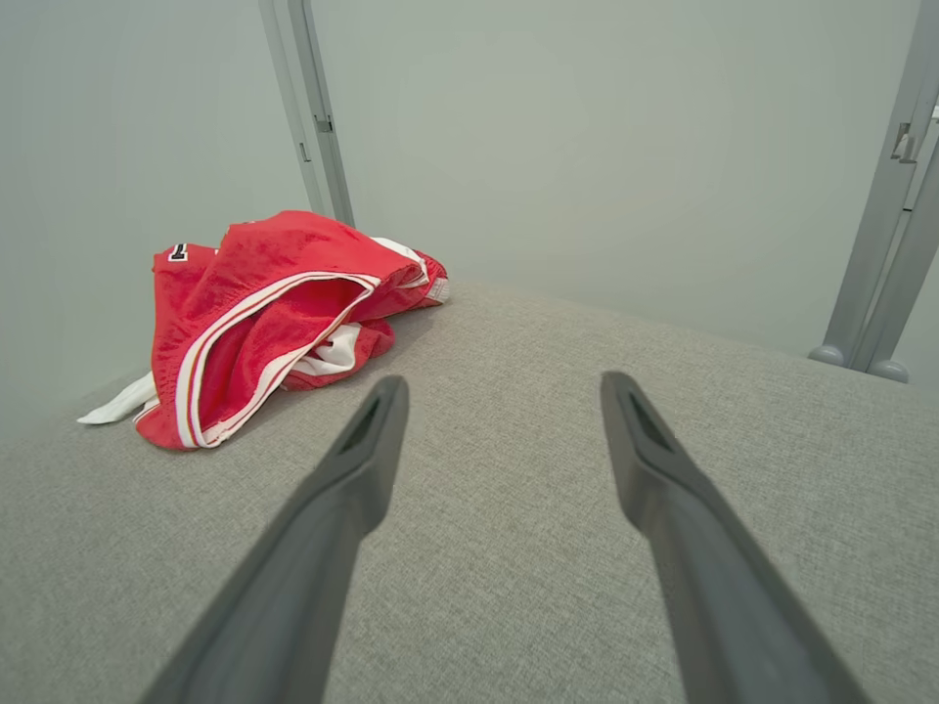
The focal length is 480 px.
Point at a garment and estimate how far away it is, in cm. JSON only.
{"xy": [276, 301], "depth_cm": 36.1}
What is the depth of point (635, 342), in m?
0.389
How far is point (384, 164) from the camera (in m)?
0.986
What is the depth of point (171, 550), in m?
0.252
